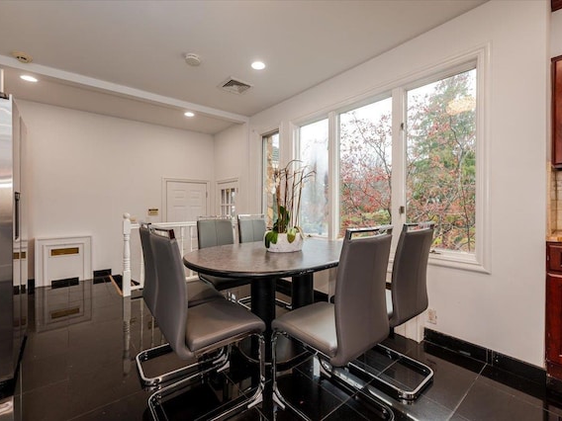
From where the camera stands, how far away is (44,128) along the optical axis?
4005 millimetres

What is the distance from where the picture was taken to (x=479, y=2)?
216 cm

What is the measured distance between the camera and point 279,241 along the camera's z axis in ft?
7.28

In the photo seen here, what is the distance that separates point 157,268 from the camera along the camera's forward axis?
58.3 inches

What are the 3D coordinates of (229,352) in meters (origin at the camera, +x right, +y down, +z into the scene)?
(-0.43, 1.17, 2.19)

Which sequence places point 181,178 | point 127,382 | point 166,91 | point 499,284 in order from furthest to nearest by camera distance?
1. point 181,178
2. point 166,91
3. point 499,284
4. point 127,382

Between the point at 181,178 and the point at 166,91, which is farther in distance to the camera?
the point at 181,178

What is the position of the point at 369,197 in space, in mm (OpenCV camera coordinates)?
(1004, -153, 3101)

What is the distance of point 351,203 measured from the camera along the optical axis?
10.8 feet

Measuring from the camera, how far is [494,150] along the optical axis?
213cm

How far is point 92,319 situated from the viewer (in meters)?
2.74

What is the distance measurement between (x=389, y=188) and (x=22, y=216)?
3.53 metres

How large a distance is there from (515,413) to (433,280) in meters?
1.01

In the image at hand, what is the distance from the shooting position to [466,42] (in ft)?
7.46

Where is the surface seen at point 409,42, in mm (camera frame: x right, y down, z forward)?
(1233, -1633, 2641)

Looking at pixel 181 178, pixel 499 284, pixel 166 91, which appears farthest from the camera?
pixel 181 178

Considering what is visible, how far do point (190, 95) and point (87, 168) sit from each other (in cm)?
227

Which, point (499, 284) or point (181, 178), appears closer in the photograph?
point (499, 284)

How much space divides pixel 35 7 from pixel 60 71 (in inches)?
42.5

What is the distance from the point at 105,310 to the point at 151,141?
325cm

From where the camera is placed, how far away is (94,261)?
4.38 meters

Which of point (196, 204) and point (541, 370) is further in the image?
point (196, 204)

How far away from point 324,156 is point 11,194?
3.13 meters
